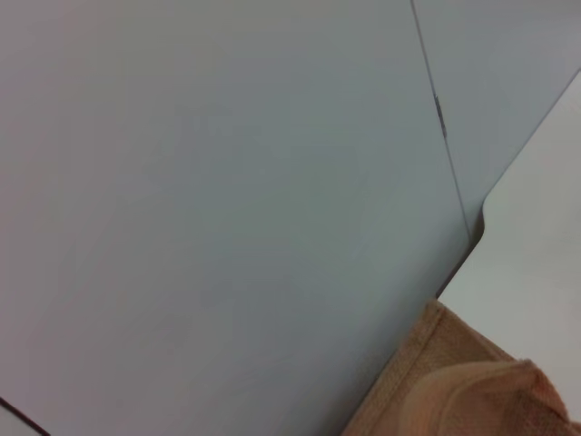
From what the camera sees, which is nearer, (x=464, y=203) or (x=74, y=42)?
(x=74, y=42)

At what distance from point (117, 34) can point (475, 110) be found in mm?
376

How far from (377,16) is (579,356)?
1.014ft

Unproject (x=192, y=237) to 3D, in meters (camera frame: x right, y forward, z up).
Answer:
(-0.060, 0.356, -0.011)

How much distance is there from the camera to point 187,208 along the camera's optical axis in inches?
13.71

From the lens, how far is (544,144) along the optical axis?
2.054 ft

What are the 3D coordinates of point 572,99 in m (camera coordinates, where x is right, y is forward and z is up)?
(0.341, 0.662, 0.144)

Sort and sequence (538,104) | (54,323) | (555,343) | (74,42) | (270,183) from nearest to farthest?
(74,42) < (54,323) < (270,183) < (555,343) < (538,104)

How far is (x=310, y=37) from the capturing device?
0.38 meters

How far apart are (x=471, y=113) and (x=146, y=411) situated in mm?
400

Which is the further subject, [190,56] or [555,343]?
[555,343]

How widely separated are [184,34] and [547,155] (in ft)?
1.49

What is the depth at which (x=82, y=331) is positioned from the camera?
32.1cm

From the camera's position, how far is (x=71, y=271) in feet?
1.01

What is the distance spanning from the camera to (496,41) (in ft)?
1.78

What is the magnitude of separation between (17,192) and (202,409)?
20.9cm

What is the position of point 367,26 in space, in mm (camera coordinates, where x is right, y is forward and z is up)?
(62, 416, 145)

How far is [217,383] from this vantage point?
405mm

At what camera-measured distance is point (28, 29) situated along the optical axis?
0.26 m

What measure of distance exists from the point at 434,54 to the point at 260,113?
0.646 feet

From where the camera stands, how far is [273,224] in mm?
402

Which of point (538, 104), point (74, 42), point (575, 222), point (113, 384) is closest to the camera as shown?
point (74, 42)
